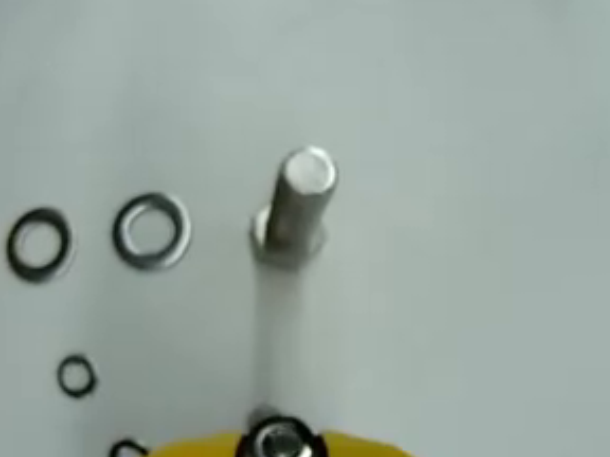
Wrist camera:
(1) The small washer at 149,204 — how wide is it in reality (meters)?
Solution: Close to 0.035 meters.
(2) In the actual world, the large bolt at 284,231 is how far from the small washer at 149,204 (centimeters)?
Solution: That's roughly 6.9 centimeters.
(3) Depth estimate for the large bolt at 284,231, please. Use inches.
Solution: It's roughly 6.6 inches from the lens.
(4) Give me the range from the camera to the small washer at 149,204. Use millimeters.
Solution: Estimated at 200 millimeters.
